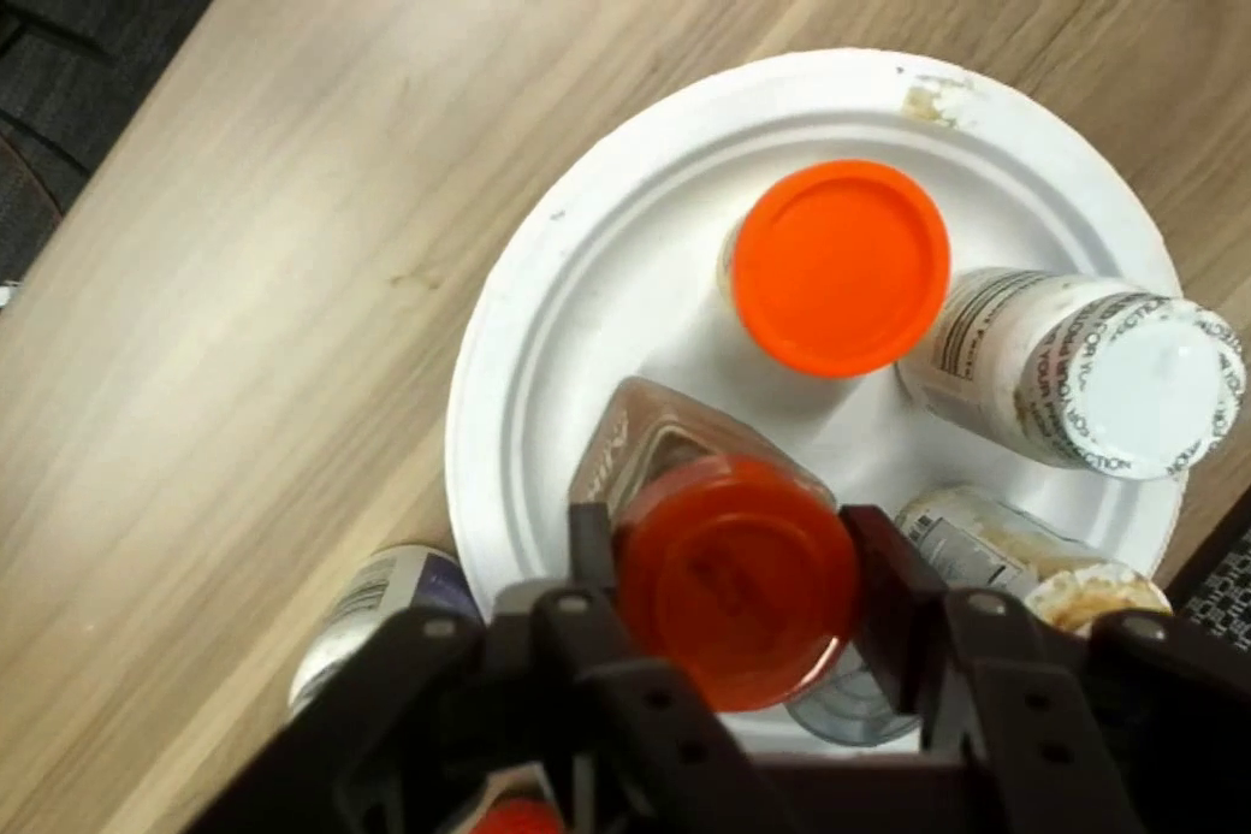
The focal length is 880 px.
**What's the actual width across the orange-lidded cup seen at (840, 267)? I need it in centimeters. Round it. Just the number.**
5

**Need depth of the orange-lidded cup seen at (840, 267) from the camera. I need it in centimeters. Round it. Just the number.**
21

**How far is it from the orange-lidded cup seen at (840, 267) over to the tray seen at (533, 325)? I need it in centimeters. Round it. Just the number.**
8

